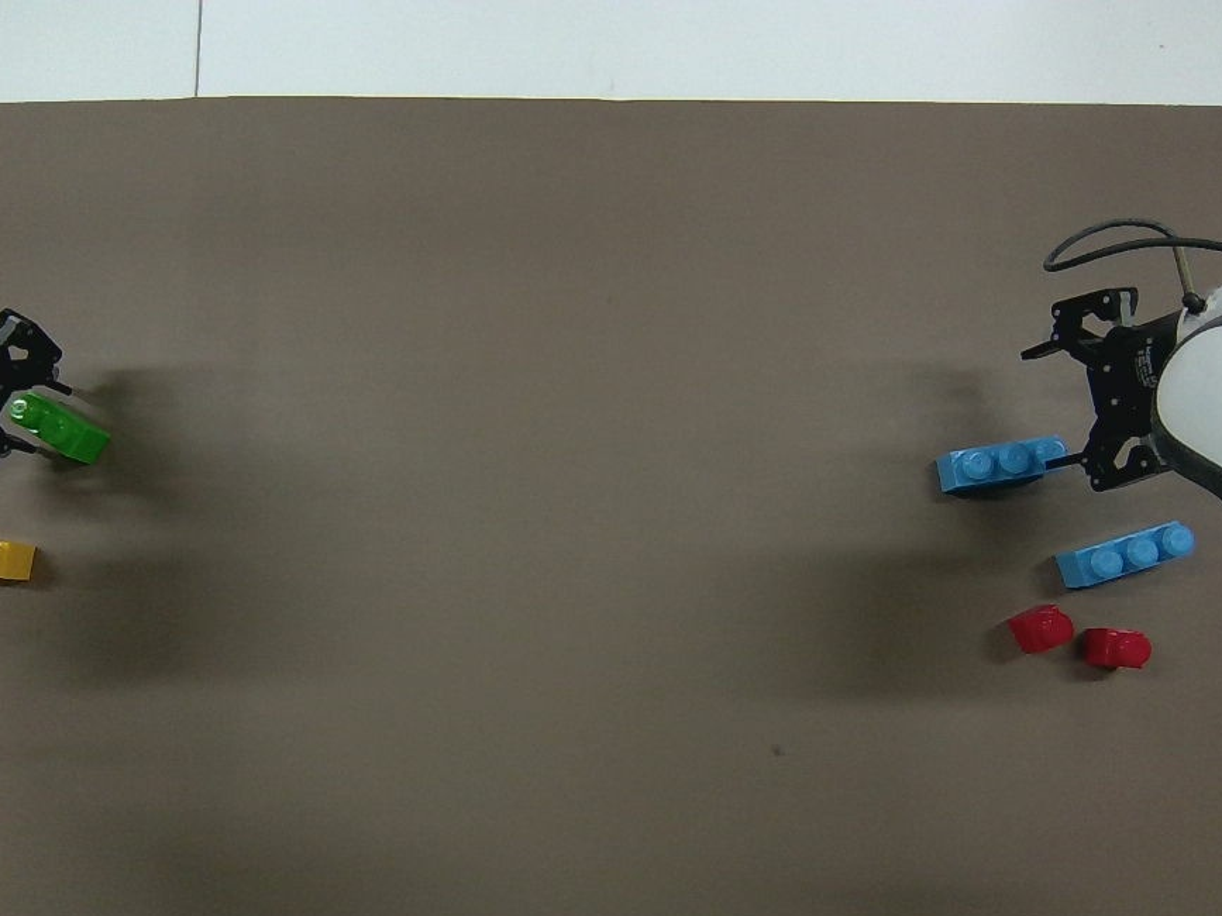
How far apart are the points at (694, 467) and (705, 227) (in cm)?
22.3
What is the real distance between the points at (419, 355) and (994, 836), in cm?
65.3
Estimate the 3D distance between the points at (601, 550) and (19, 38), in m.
0.740
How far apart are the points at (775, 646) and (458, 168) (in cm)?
52.1
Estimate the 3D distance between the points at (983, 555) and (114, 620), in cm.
76.4
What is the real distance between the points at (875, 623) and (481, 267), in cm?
47.6
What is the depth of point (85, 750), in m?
0.833
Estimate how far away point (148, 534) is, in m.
0.850
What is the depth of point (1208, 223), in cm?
88.5
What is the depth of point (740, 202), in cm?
88.7
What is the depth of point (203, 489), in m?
0.853
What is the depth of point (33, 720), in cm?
83.5
